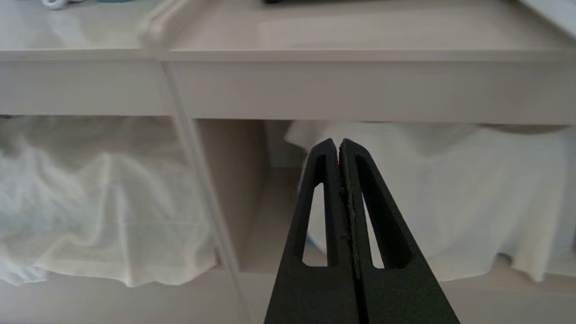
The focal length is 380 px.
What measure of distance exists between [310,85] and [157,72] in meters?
0.199

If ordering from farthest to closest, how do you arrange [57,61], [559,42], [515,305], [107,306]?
[107,306] → [515,305] → [57,61] → [559,42]

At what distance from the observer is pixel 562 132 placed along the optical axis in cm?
57.4

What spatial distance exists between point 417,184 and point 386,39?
1.028ft

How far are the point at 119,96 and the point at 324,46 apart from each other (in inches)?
11.58

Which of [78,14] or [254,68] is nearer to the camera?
[254,68]

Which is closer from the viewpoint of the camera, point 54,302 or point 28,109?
point 28,109

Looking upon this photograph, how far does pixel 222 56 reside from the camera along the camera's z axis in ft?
1.515

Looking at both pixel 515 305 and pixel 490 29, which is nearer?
pixel 490 29

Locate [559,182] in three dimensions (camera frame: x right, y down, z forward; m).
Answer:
(0.454, 0.033, 0.607)

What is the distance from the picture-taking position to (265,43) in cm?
46.2

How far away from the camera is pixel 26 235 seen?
0.904 meters

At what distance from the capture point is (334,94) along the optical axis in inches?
18.77

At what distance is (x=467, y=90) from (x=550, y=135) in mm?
241

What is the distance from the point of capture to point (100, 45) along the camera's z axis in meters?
0.494

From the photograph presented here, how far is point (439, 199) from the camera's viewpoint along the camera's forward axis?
2.200ft

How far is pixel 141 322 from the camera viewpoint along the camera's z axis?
1021 mm

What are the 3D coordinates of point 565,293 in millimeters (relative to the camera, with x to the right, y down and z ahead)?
(534, 253, 690)

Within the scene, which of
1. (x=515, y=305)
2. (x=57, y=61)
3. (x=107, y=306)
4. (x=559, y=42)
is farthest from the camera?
(x=107, y=306)

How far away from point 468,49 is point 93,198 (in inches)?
29.86

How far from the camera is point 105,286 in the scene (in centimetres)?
90.4

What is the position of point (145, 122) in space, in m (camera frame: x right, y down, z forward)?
(-0.310, -0.087, 0.845)

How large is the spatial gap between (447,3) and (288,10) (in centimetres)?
22.1
